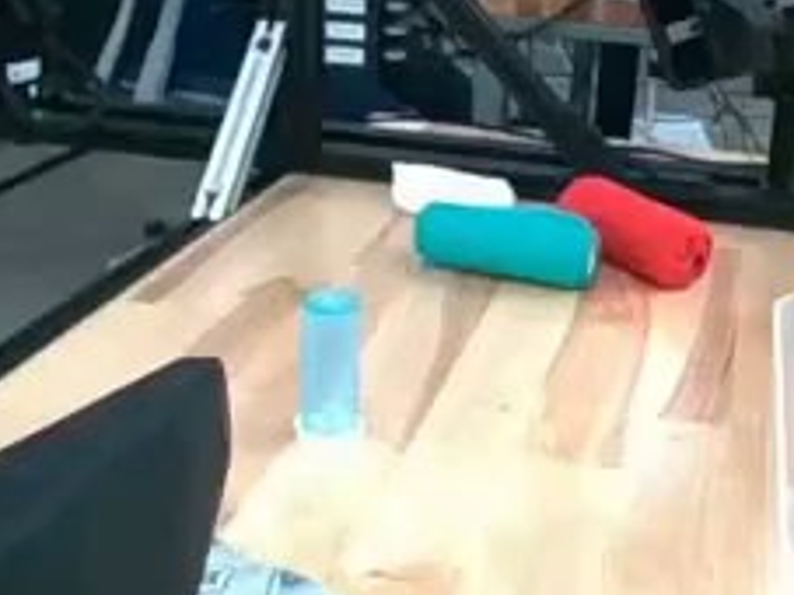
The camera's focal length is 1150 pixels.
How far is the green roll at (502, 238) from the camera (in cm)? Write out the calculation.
True span ≈ 10.6 cm
Endpoints: (417, 224), (600, 255)
Span in the image = sqrt((600 - 417)^2 + (255 - 224)^2) = 186 px
Depth = focal length * true span / span in the image = 1150 * 10.6 / 186 = 65.5 cm
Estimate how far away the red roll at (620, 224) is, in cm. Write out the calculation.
True span ≈ 9.3 cm
Endpoints: (565, 197), (706, 267)
Span in the image = sqrt((706 - 565)^2 + (267 - 197)^2) = 157 px
Depth = focal length * true span / span in the image = 1150 * 9.3 / 157 = 68.1 cm
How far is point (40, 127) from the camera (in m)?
0.88
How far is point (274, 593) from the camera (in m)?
0.37
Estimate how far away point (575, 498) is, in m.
0.45
